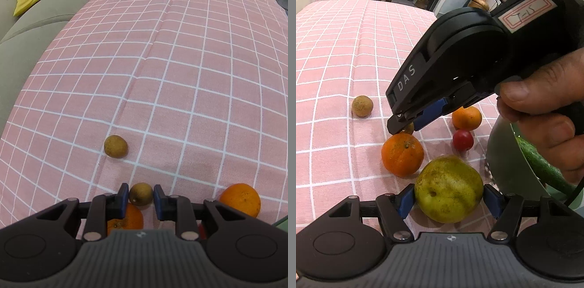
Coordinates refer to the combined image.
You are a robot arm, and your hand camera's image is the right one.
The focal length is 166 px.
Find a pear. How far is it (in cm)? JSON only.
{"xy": [448, 188], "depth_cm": 11.7}
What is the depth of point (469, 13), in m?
0.061
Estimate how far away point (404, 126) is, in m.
0.154
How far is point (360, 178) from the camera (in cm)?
15.1
